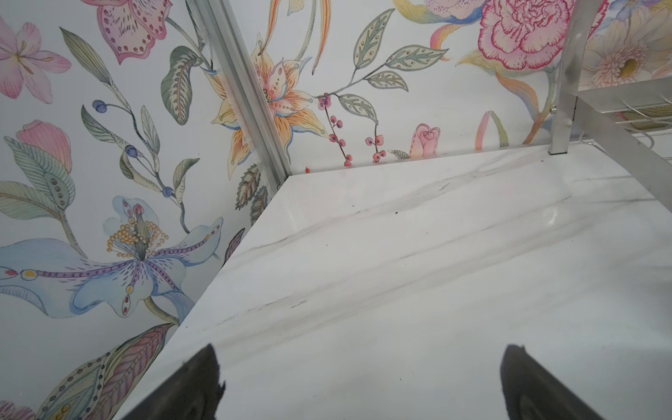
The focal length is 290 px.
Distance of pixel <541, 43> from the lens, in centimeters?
36.7 centimeters.
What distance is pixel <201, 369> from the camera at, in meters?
0.090 meters.
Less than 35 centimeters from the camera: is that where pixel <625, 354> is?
Yes.
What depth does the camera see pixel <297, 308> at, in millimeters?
282 millimeters.
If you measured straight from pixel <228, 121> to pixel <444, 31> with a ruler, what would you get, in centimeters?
35.3 centimeters.
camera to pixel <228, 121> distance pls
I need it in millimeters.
475 millimeters.
